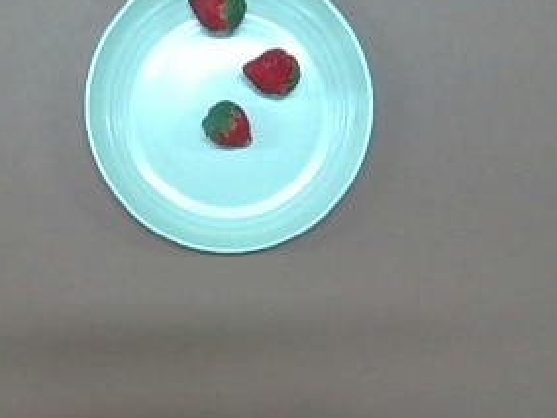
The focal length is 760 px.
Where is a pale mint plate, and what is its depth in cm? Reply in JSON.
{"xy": [210, 199], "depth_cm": 54.9}
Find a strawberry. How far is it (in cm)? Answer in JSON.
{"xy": [220, 4], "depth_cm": 51.0}
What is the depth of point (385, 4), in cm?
53.3
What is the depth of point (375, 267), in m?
0.569
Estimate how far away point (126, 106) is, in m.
0.533
